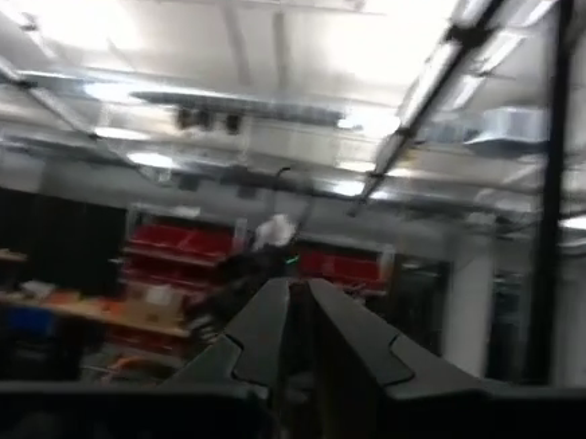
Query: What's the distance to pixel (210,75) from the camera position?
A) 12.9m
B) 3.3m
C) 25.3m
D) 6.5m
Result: B
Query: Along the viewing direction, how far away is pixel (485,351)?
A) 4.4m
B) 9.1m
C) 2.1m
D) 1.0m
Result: A
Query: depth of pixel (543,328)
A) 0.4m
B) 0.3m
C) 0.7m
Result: C
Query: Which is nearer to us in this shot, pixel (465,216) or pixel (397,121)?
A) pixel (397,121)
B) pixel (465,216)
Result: A
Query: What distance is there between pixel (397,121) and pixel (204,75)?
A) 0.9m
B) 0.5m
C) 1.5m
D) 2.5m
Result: C
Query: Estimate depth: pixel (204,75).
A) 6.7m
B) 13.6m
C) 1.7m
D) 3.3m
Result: D
